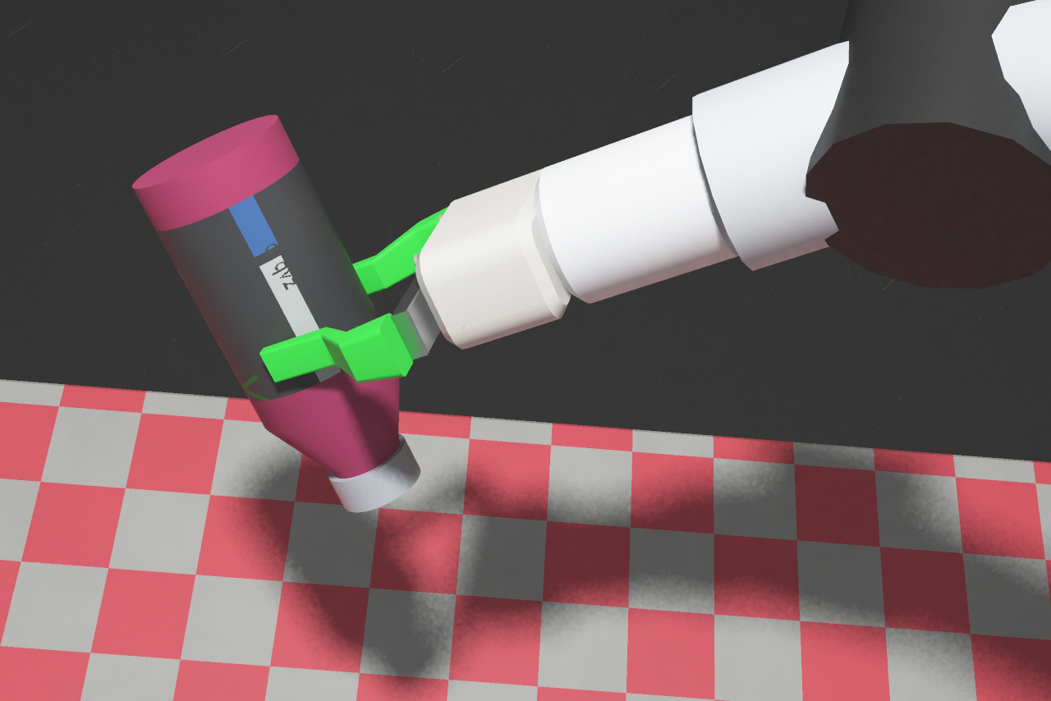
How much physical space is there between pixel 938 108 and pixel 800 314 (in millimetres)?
1513

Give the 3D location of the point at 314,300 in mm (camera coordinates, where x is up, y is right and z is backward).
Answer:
(16, -67, -460)

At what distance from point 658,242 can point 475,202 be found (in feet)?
0.231

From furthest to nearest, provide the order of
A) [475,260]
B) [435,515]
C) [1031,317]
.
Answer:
[1031,317]
[435,515]
[475,260]

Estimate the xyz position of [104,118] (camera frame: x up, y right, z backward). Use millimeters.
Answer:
(314, -570, -1947)

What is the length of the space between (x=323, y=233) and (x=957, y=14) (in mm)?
205

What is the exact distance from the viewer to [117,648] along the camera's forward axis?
71.0 cm

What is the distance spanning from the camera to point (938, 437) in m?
1.783

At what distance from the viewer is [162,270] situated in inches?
72.28

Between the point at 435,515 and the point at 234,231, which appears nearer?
the point at 234,231

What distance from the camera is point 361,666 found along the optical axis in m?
0.713

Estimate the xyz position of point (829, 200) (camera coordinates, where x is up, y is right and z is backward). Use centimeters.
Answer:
(4.2, 8.5, -40.3)

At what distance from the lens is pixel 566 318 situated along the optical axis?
183.6 centimetres

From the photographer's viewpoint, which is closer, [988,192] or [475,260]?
[988,192]

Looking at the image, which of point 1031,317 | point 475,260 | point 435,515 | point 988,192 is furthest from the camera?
point 1031,317

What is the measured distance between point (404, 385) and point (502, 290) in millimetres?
1352

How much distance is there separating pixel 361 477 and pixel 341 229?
1418 mm

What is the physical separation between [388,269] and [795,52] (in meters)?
1.682

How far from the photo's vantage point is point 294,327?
1.506 ft

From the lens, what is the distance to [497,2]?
2.089m

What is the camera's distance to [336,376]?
18.40 inches

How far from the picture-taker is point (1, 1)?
2037 mm
